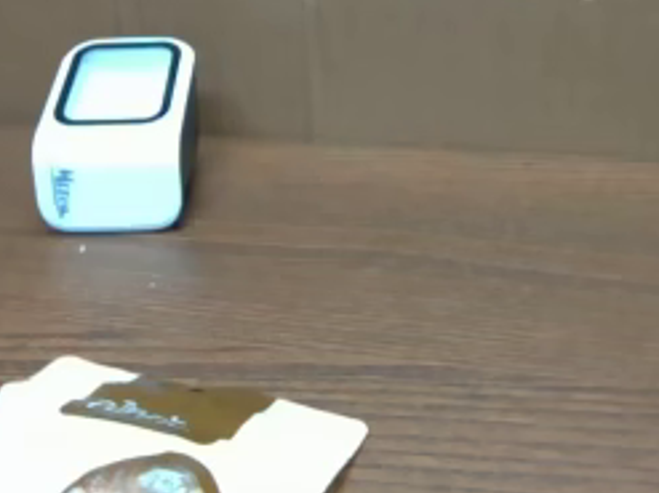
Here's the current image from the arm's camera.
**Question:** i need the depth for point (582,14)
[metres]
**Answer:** 0.556 m

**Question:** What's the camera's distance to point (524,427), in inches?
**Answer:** 14.6 in

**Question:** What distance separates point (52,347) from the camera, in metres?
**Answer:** 0.436 m

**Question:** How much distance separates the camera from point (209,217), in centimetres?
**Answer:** 54.8 cm

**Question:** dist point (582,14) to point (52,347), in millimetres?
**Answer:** 385 mm

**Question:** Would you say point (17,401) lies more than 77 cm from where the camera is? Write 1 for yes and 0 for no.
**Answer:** 0

